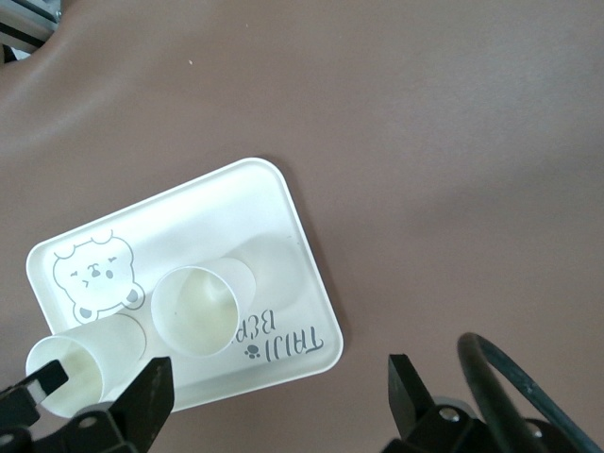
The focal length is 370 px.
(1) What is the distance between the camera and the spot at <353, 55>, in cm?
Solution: Approx. 33.0 centimetres.
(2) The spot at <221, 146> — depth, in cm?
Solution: Approx. 35.9 centimetres.
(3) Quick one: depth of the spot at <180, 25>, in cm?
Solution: Approx. 35.1 centimetres.
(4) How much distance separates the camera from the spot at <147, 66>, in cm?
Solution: Approx. 36.1 centimetres.
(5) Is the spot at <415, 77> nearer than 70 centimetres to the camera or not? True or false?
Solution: True.
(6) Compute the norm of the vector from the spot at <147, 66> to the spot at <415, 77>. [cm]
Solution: Approx. 25.9 centimetres.
